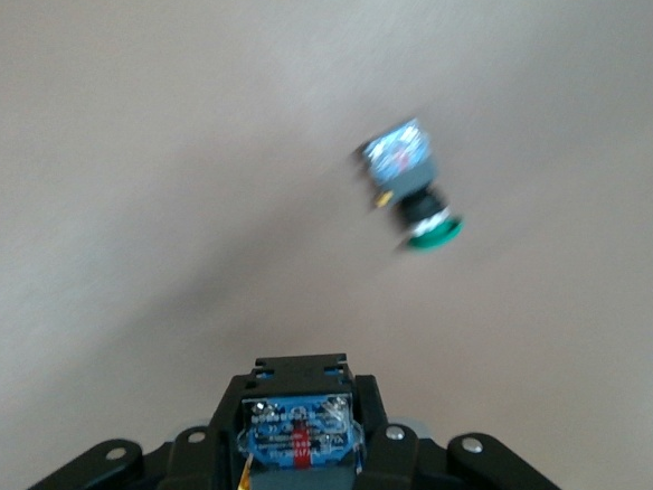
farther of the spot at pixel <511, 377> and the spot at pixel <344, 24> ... the spot at pixel <511, 377>
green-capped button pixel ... <410, 188>
